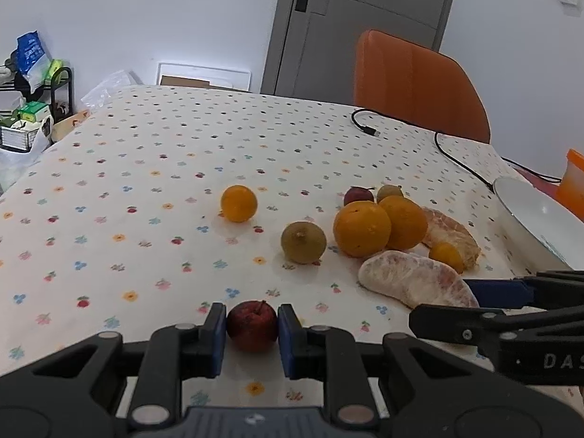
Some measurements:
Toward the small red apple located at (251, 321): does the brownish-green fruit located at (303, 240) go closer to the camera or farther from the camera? closer
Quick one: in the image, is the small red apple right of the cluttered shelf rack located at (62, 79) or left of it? right
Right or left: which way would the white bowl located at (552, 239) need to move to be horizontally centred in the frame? left
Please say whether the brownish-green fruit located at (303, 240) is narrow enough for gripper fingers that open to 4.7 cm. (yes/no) yes
